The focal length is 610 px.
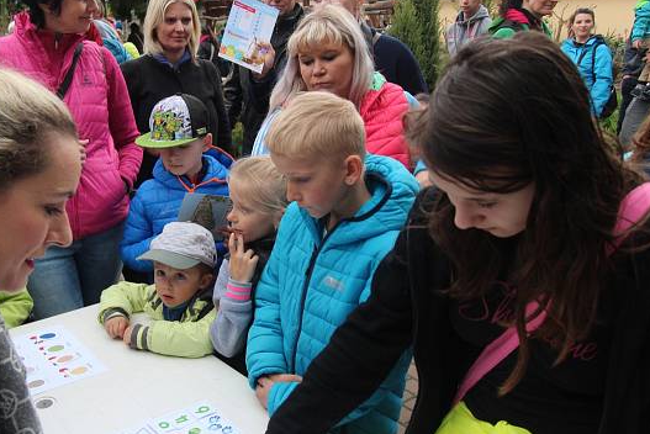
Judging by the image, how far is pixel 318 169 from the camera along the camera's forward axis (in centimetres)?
167

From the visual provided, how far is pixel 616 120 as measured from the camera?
28.2 ft

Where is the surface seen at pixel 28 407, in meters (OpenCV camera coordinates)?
(-0.48, 0.31, 0.95)

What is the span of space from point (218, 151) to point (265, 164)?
972 millimetres

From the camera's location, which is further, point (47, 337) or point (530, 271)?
point (47, 337)

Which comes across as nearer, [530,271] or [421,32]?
[530,271]

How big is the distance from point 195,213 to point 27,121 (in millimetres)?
1499

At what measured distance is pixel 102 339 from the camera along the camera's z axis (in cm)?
200

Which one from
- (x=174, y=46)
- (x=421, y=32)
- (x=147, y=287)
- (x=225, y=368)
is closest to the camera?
(x=225, y=368)

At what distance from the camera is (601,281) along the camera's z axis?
3.72 ft

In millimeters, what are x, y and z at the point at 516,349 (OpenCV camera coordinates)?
(386, 270, 1296)

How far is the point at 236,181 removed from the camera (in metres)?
2.12

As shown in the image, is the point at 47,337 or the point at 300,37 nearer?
the point at 47,337

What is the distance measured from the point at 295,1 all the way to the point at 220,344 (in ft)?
8.49

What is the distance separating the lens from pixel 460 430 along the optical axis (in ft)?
4.58

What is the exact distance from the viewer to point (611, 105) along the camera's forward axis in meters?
6.91

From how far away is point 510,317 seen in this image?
128 centimetres

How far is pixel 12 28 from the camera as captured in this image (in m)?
2.64

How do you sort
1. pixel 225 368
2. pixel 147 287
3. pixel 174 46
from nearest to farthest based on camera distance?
1. pixel 225 368
2. pixel 147 287
3. pixel 174 46

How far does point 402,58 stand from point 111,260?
1.82 m

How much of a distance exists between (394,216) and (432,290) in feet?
1.33

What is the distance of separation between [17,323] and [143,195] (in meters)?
0.75

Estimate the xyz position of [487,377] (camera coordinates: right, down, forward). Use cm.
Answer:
(35, 35, 137)
